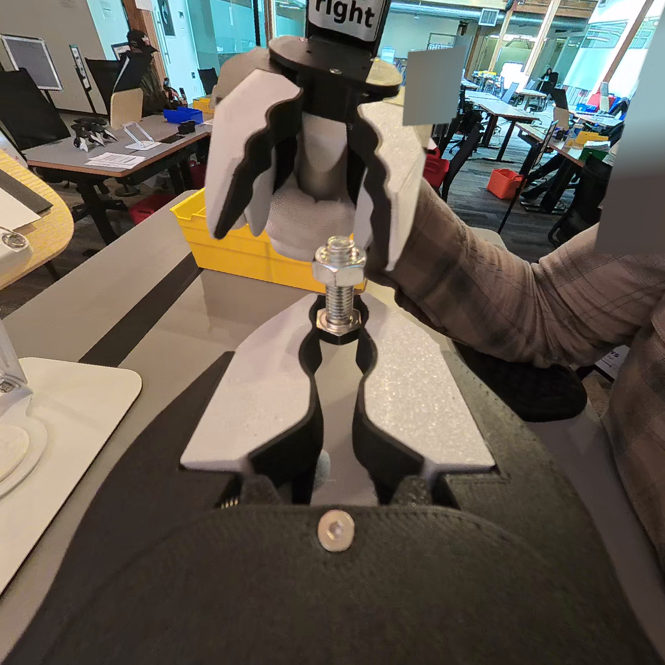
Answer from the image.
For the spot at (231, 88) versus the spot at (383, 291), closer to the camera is the spot at (231, 88).
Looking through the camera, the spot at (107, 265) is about 0.496 m away.
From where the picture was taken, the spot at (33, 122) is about 2.201 m away.
